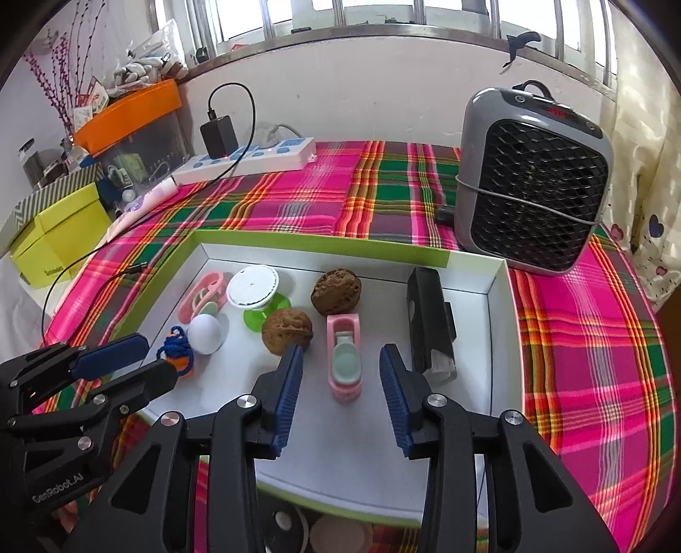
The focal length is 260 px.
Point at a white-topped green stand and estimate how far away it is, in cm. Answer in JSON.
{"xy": [256, 294], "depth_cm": 14.6}
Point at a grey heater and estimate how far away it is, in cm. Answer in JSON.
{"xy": [532, 179], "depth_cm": 12.0}
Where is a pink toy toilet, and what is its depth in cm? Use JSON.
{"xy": [345, 362], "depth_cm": 12.4}
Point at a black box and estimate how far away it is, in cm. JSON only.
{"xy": [428, 319], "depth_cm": 12.8}
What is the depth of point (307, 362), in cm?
14.9
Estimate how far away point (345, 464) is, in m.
0.109
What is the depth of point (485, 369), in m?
0.130
